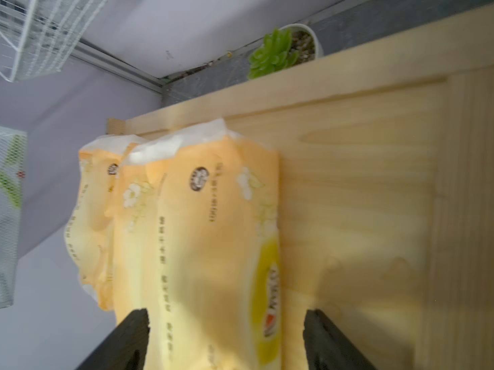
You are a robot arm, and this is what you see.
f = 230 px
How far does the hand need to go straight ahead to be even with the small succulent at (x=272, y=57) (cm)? Roughly 22.3 cm
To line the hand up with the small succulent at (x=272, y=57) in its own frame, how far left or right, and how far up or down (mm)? Right: 51 mm, up: 103 mm
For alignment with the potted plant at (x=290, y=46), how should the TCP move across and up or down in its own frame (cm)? Right: 7.0 cm, up: 11.3 cm
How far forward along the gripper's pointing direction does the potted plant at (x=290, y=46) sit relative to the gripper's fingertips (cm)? Roughly 22.6 cm
